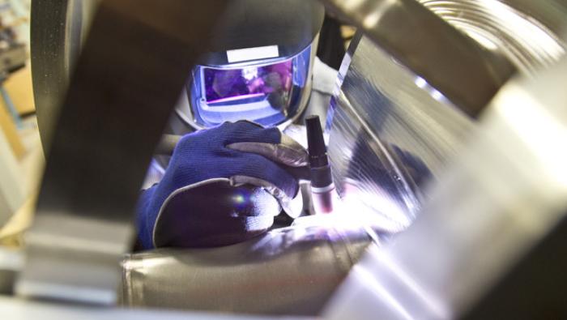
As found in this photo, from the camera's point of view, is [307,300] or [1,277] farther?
[307,300]

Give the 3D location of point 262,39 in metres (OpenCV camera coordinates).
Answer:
(-0.03, -0.14, 0.65)

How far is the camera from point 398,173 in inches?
16.7

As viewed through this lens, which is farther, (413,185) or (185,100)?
(185,100)

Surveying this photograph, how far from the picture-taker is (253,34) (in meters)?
0.63

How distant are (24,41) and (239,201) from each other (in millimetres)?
1509

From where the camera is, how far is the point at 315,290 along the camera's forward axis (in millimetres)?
410

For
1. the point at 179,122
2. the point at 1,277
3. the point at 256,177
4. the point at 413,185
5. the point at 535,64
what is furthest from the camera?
the point at 179,122

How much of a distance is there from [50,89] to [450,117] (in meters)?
0.36

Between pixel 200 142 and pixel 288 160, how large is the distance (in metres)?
0.09

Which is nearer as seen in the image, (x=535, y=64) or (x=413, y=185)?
(x=535, y=64)

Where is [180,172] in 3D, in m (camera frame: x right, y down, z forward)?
(-0.10, 0.01, 0.51)

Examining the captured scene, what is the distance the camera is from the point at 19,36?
5.61 ft

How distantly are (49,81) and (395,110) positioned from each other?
313mm

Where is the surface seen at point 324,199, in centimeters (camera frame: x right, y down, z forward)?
(4, 4, 57)

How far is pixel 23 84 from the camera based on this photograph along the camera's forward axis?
168cm

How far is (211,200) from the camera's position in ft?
1.56

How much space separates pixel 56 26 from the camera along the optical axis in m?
0.47

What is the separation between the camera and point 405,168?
413 millimetres

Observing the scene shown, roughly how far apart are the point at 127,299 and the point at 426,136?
0.81ft

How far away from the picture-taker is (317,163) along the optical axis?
56 cm

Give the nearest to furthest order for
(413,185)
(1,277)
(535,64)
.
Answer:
(1,277)
(535,64)
(413,185)

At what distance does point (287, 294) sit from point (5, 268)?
23 cm
